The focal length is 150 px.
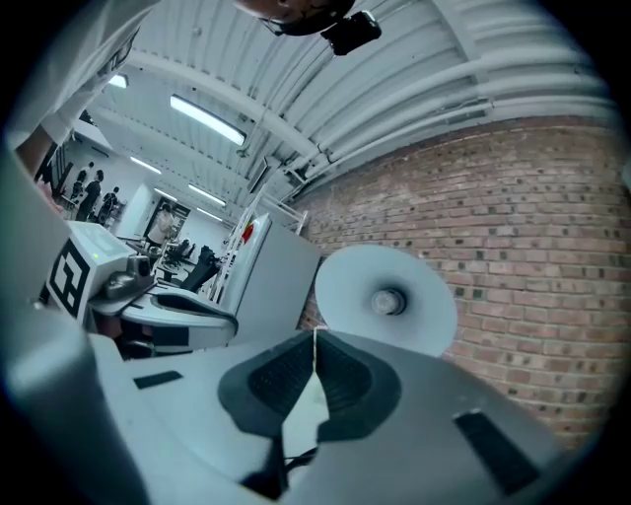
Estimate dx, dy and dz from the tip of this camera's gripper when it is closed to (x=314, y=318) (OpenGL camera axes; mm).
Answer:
(-8, -459, -999)

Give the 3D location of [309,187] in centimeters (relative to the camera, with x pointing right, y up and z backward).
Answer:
(-11.0, 103.4, -226.7)

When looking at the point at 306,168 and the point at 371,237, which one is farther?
the point at 306,168

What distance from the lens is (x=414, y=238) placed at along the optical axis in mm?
754

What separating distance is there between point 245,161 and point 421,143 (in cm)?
273.7

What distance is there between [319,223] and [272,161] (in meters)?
1.34

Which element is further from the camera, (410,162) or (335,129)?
(335,129)

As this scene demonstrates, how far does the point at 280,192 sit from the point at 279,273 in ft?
6.41

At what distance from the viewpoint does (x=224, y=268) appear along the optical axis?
1.26 m

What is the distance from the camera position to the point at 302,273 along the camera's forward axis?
112.7 centimetres

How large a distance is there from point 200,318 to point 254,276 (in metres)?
0.87

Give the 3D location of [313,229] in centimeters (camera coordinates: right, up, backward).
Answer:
(-3.3, 25.9, -164.4)

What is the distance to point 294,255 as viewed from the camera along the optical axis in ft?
3.54

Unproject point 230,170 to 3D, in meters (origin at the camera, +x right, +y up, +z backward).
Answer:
(-1.832, 1.762, -2.690)

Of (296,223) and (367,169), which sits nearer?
(367,169)

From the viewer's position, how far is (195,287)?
1520mm

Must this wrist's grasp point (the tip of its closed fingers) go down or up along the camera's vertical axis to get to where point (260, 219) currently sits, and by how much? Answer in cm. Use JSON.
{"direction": "up", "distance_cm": 29.2}

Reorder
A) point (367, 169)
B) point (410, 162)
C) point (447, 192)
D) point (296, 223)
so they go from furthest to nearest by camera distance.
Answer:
point (296, 223)
point (367, 169)
point (410, 162)
point (447, 192)

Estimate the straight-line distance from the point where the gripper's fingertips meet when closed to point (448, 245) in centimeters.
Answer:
83.0

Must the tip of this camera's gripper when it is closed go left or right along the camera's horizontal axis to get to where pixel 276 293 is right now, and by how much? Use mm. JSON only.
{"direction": "left", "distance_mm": 269}

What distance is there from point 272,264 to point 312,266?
0.33 metres

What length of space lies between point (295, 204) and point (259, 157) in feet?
3.46

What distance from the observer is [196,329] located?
0.298 feet

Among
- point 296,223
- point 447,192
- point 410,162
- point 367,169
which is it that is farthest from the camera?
point 296,223

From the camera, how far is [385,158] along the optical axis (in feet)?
3.90

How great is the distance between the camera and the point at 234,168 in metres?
2.64

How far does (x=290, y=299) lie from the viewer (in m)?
1.07
